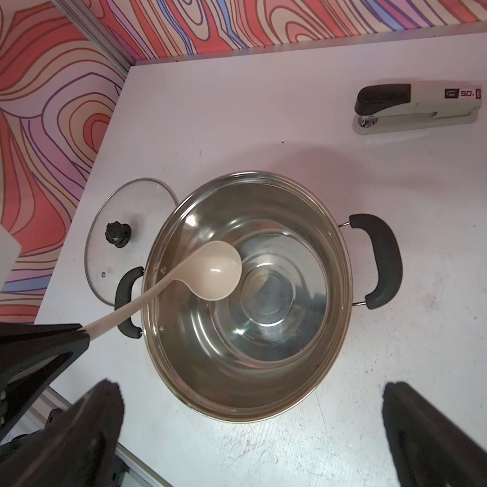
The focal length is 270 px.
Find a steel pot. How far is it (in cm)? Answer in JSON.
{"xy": [244, 352], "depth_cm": 40.3}
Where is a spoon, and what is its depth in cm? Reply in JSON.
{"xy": [209, 271], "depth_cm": 37.7}
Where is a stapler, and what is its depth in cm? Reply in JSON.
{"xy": [398, 107], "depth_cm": 36.2}
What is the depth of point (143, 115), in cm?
63.7
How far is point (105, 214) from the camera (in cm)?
60.0
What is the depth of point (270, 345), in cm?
39.5
